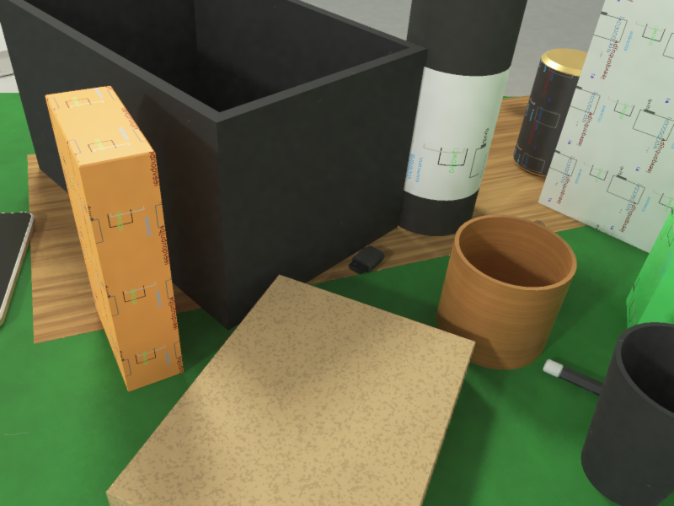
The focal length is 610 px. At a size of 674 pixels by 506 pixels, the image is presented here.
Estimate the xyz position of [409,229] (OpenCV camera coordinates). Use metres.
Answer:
(0.067, -0.022, 0.570)

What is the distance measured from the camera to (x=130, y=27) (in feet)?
1.958

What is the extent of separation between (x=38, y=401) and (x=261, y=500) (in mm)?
178

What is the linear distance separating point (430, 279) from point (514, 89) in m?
2.466

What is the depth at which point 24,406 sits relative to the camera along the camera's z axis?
39.1 cm

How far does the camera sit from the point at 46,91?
20.08 inches

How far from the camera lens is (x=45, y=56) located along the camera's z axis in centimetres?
48.1

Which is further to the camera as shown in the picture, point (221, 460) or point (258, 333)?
point (258, 333)

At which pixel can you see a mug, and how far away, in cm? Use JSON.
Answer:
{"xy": [499, 306], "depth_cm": 40.9}

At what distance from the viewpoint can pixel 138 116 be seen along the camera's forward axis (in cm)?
41.4

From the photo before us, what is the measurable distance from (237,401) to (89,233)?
12.8 cm

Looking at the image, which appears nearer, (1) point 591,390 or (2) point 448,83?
(1) point 591,390

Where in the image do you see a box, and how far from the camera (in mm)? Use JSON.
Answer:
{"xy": [120, 229], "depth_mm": 330}

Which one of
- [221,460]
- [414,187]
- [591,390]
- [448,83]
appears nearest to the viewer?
[221,460]

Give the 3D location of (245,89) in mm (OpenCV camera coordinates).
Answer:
(-95, -170, 635)

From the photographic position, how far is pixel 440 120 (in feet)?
1.627

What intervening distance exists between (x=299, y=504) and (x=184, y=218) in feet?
0.696

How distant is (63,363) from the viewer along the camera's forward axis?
1.381 feet

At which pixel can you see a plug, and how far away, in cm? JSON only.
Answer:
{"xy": [366, 260], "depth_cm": 51.6}

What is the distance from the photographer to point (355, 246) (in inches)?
21.00
